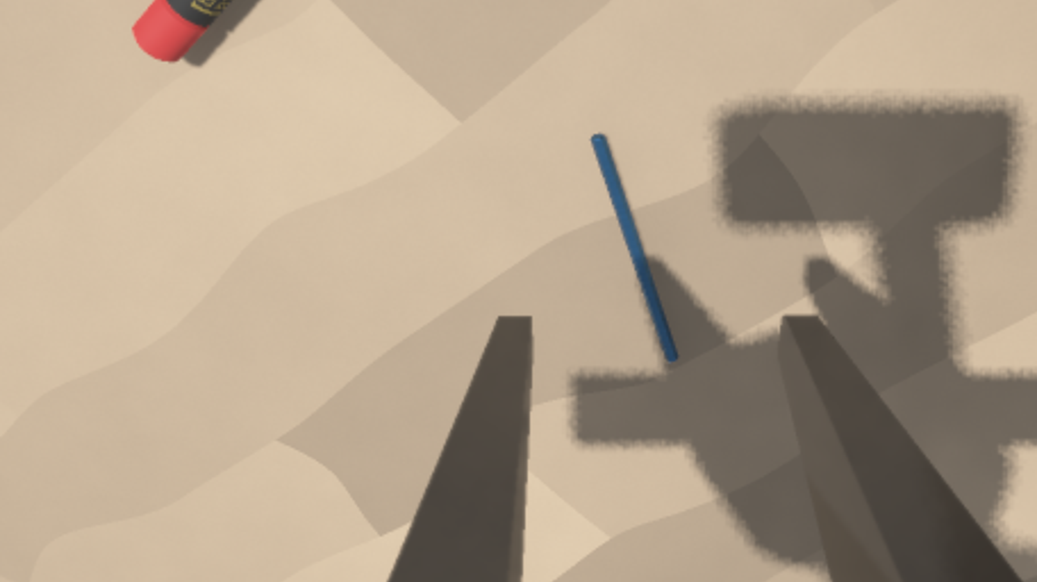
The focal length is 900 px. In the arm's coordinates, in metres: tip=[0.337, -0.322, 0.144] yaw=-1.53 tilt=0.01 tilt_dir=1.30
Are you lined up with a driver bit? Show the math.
Driver bit: pixel (633, 244)
Going straight down, the gripper lands at: (629, 104)
Gap right in the image ~ 0.001 m
Gap up in the image ~ -0.030 m
Image right, in the arm's axes = (cos(yaw), sin(yaw)) = (cos(-1.53), sin(-1.53)) = (0.041, -0.999)
Image up, in the arm's axes = (-sin(yaw), cos(yaw)) = (0.999, 0.041)
Move = gap right * image right + gap up * image up = 0.001 * (0.041, -0.999) + (-0.030) * (0.999, 0.041) = (-0.030, -0.002) m
Goal = tip + move = (0.337, -0.322) + (-0.030, -0.002) = (0.307, -0.324) m
Distance to move = sqrt((-0.030)**2 + (-0.002)**2) = 0.030 m
Lined up (within 0.02 m)? 0.030 >= 0.02, so no
